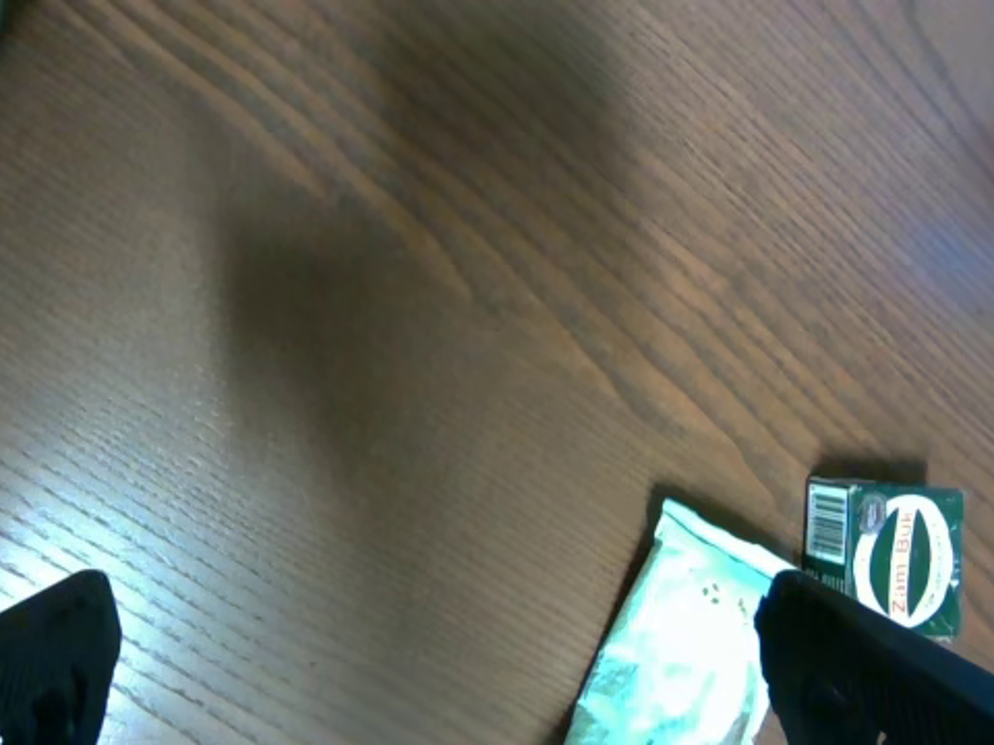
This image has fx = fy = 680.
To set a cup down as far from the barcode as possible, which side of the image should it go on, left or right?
left
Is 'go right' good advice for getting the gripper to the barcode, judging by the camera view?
yes
